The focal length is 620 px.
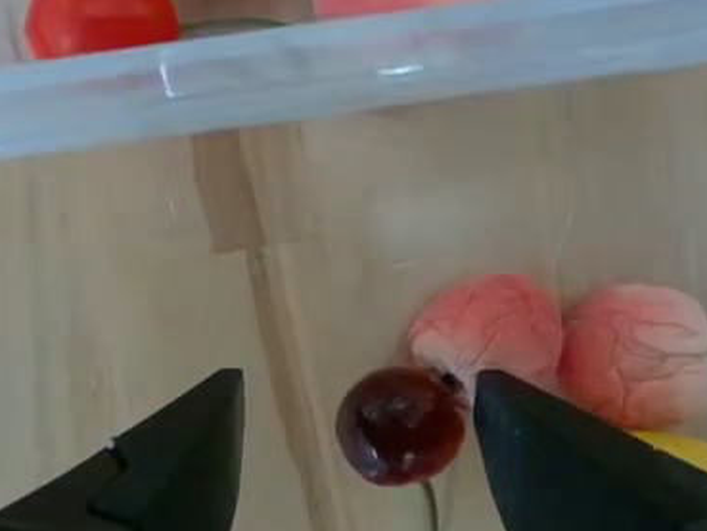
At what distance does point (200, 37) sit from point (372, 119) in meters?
0.036

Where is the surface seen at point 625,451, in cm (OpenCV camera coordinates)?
(3.2, 2.2, 7.6)

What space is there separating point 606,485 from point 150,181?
0.092 meters

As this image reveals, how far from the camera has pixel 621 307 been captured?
0.116m

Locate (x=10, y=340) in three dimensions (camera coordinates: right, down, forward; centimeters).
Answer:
(-6.7, 1.5, 11.6)

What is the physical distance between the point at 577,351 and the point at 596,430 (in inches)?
1.39

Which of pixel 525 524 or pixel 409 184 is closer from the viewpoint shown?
pixel 525 524

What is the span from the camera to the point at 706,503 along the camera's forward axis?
0.063m

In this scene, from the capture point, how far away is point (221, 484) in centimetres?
8.6

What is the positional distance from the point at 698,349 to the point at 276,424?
7.9 cm

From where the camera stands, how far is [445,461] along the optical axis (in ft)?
0.373

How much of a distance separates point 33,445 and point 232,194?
6.3 cm

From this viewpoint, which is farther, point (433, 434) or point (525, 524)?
point (433, 434)

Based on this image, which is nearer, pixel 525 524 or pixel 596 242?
pixel 525 524

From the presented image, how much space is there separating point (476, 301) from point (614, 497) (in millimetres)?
52

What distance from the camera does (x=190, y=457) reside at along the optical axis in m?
0.071

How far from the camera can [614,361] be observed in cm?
11.2

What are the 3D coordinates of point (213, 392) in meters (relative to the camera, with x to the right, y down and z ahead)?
(-0.022, 0.019, 0.093)

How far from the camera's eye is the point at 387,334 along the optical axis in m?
0.122

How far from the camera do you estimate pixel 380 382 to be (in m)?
0.113

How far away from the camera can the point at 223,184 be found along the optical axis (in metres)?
0.119
